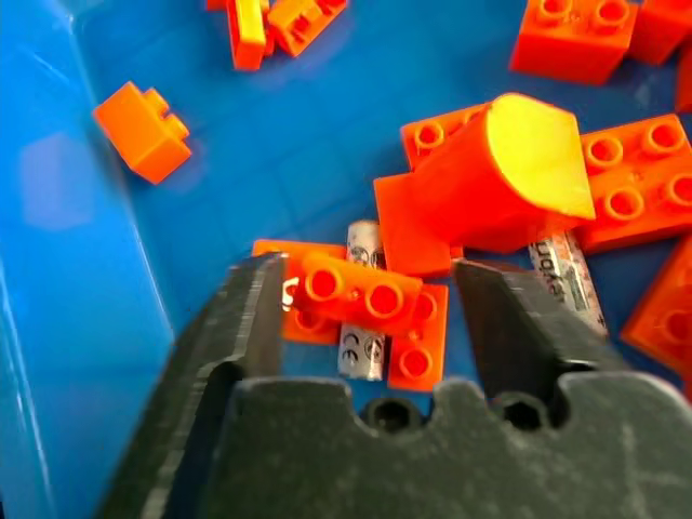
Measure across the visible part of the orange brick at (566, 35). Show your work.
Real size ~ 3.2 cm
Endpoints: (521, 28), (628, 46)
Size in pixels = sqrt((628 - 521)**2 + (46 - 28)**2) = 109 px
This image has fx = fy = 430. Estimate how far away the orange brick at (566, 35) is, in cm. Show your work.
Distance = focal length * real size / size in pixels = 430 * 3.2 / 109 = 12.6 cm
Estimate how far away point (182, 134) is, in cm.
15.9
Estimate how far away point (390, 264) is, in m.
0.12
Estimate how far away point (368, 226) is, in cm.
13.2
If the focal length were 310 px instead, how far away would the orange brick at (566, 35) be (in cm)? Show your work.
Distance = focal length * real size / size in pixels = 310 * 3.2 / 109 = 9.1 cm
